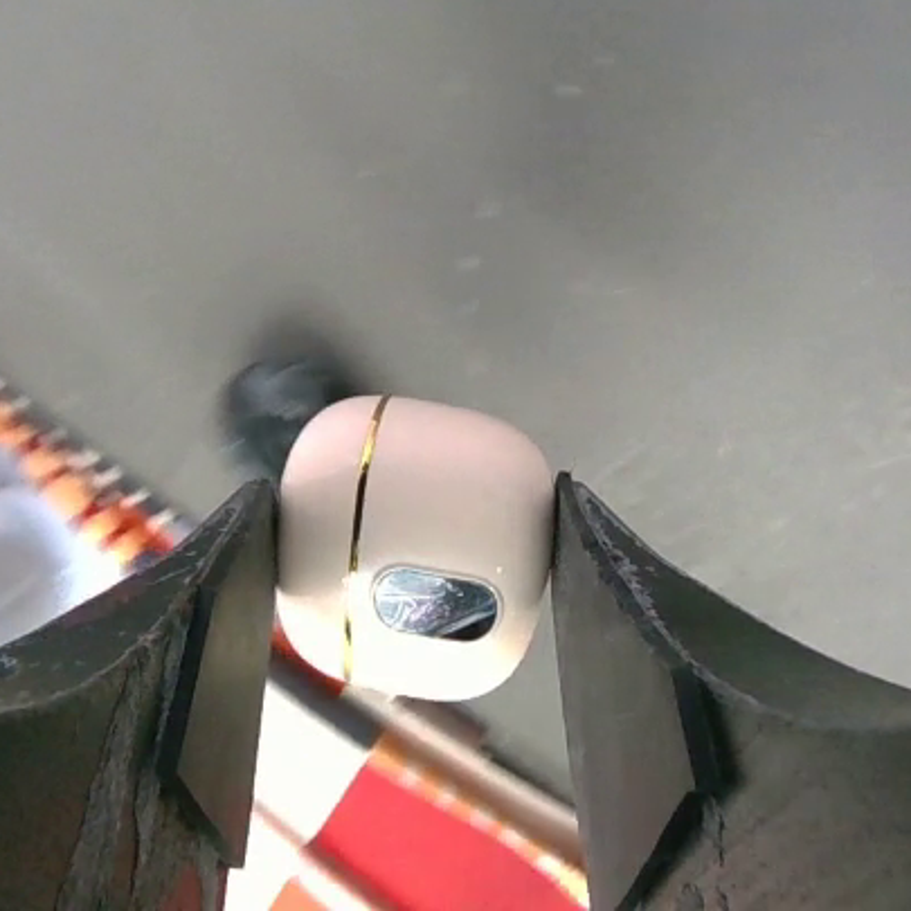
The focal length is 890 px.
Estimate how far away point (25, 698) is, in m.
0.061
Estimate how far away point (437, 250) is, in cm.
21.5
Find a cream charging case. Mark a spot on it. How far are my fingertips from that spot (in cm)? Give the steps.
Where the fingertips would meet: pixel (420, 498), depth: about 14.9 cm
Cream charging case: pixel (415, 504), depth: about 13.3 cm
Forward = object depth - fingertip depth = 13.3 - 14.9 = -1.6 cm
Right of the fingertips: about 0.0 cm
Down from the fingertips: about -0.1 cm
Straight-line distance = sqrt(forward^2 + right^2 + down^2) = sqrt((-1.6)^2 + 0.0^2 + (-0.1)^2) = 1.6 cm
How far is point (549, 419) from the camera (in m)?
0.220
